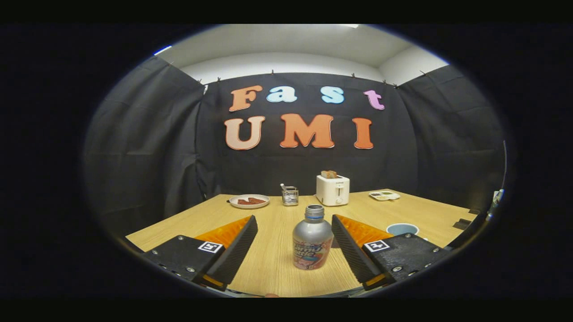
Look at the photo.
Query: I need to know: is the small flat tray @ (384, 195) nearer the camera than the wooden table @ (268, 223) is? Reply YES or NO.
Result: NO.
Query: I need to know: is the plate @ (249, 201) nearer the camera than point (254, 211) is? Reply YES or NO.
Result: NO.
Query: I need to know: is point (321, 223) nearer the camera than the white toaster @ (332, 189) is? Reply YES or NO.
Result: YES.
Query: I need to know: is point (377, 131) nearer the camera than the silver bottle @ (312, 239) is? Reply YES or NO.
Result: NO.
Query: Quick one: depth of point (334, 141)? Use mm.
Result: About 837 mm.
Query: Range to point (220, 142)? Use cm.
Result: About 85.4 cm.
